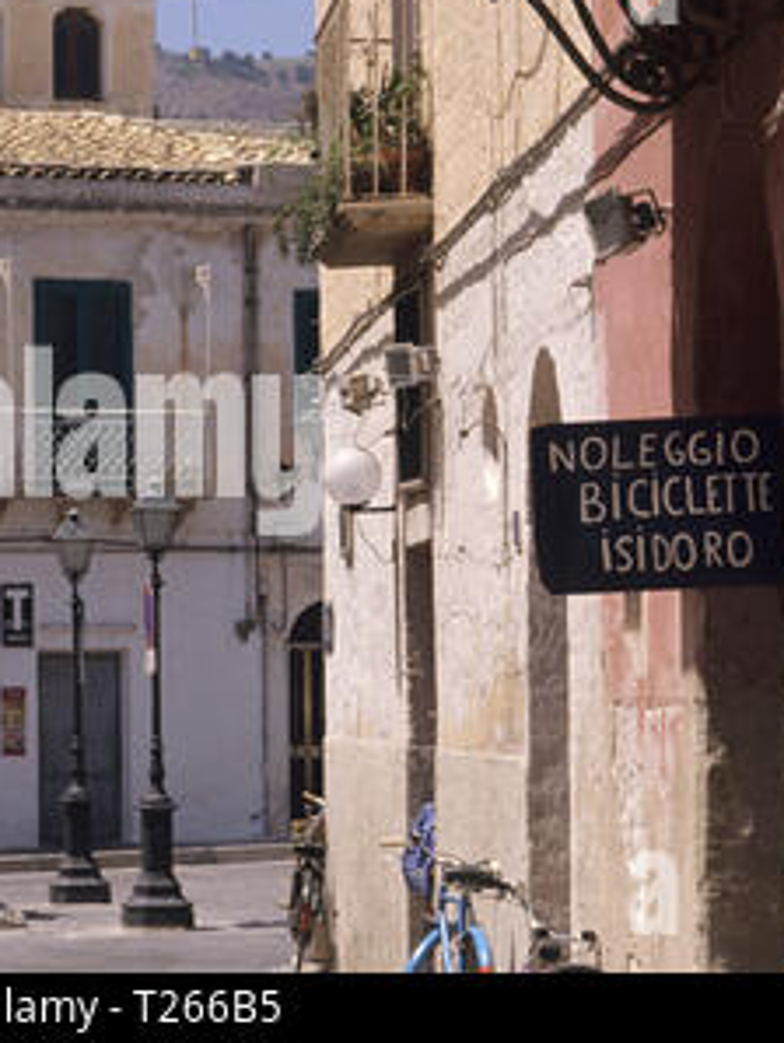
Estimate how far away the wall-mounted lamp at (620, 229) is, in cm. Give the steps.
Edge pixels: (591, 241), (667, 208)
Actual size ≈ 31.1 cm
Size in pixels = sqrt((667 - 591)^2 + (241 - 208)^2) = 83 px
Focal length ≈ 3610 px
Distance from the camera = focal length * actual size / size in pixels = 3610 * 31.1 / 83 = 1352.7 cm
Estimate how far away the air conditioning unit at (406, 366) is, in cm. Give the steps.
Edge pixels: (383, 365), (436, 365)
Actual size ≈ 29.9 cm
Size in pixels = 436 - 383 = 53 px
Distance from the camera = focal length * actual size / size in pixels = 3610 * 29.9 / 53 = 2036.6 cm
